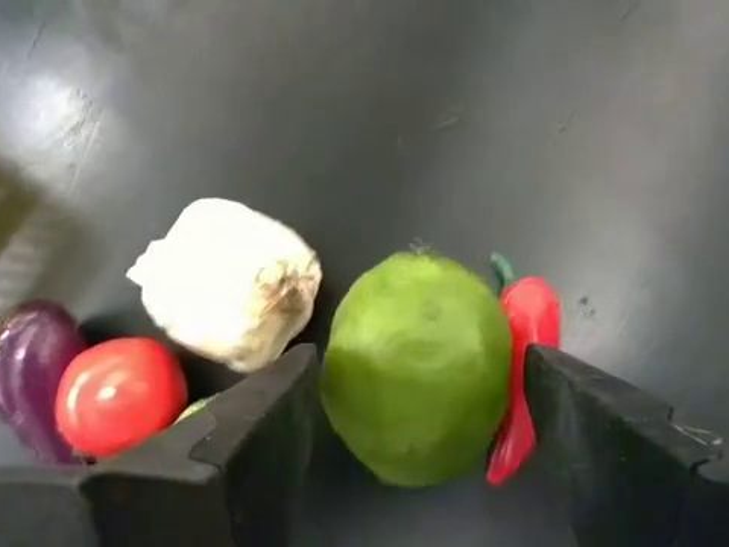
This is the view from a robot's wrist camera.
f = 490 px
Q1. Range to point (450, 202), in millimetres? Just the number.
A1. 152

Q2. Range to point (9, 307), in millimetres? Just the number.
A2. 175

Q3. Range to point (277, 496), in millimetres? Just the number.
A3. 78

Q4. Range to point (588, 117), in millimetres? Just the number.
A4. 148

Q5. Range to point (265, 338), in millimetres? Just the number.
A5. 125

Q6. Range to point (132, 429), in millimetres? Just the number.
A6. 132

